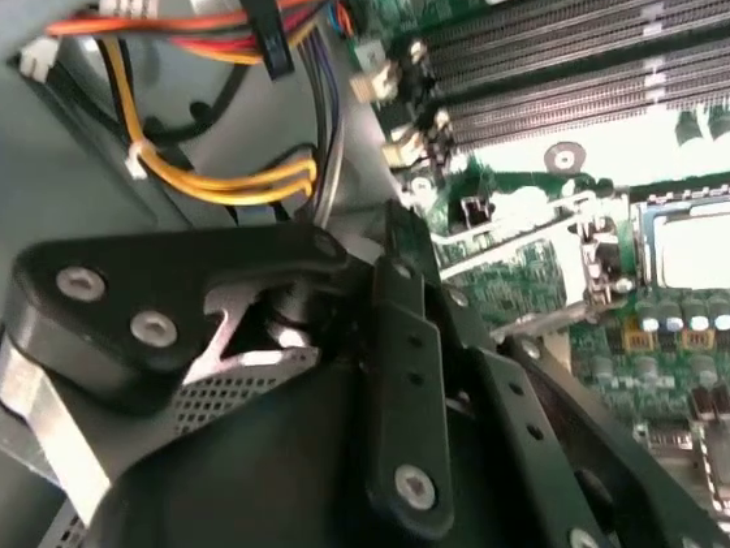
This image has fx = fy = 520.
Question: quick check: the spot at (419, 512) or the spot at (674, 451) closer to cam? Reply in plain English.
Answer: Between the spot at (674, 451) and the spot at (419, 512), the nearer to the camera turns out to be the spot at (419, 512).

Question: Tell me the distance from the viewpoint to the spot at (128, 240). Reply in plain English.
Answer: The spot at (128, 240) has a depth from the camera of 8.6 centimetres.

Question: Which one's further back, the spot at (404, 363) or the spot at (457, 245)? Reply in plain English.
Answer: Of the spot at (404, 363) and the spot at (457, 245), the one farther from the camera is the spot at (457, 245).

Question: Guess how far the spot at (113, 83) is from the lens. Reply in plain English.
Answer: The camera is separated from the spot at (113, 83) by 12.9 centimetres.

Question: Depth of the spot at (365, 262) from the viewer? Reply in plain English.
Answer: In this image, the depth of the spot at (365, 262) is roughly 12.7 centimetres.

Question: Say how far the spot at (365, 262) is from the spot at (128, 240). Reply in plain English.
Answer: Measured point to point, the spot at (365, 262) and the spot at (128, 240) are 5.7 centimetres apart.

